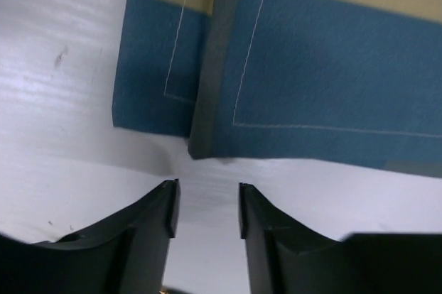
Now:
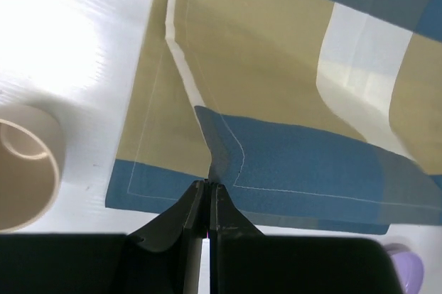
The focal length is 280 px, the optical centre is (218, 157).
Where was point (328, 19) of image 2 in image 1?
out of view
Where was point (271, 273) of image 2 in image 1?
on the gripper
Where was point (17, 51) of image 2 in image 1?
out of view
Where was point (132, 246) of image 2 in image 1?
on the gripper
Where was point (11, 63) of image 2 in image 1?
out of view
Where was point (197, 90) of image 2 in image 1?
out of view
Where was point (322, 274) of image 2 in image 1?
on the gripper
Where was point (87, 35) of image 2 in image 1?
out of view
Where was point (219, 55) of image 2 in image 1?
out of view
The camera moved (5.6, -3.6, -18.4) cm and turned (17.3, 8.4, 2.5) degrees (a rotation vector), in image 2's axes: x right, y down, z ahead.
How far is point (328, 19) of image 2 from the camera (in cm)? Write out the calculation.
Match in image 1: out of view, so can't triangulate
Depth by eye ≈ 31.4 cm
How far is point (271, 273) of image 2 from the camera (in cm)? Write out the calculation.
Match in image 1: it moves with the camera, so can't triangulate
Depth by eye ≈ 3.2 cm
